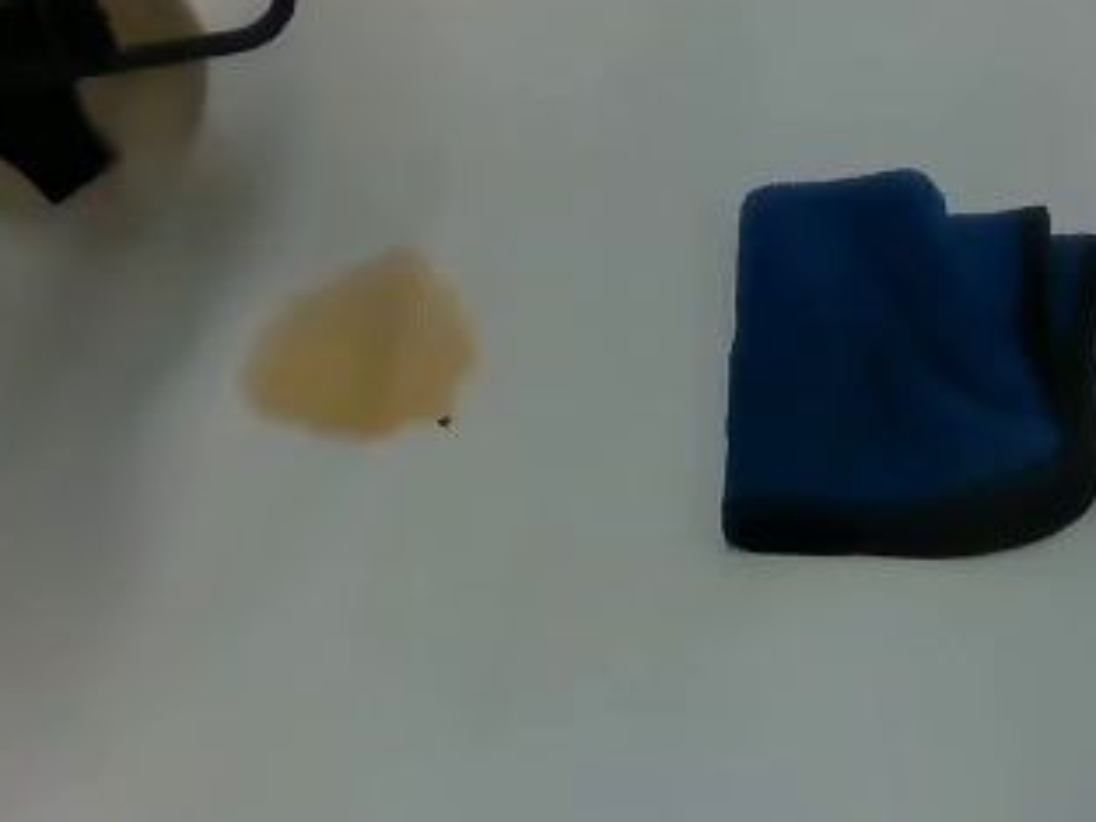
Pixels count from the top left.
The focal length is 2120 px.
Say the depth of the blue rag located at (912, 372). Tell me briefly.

Roughly 58.9 cm from the viewpoint.

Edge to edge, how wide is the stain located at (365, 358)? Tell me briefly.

6.3 cm wide.

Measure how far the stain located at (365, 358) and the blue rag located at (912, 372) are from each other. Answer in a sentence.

I'd say 15.7 cm.

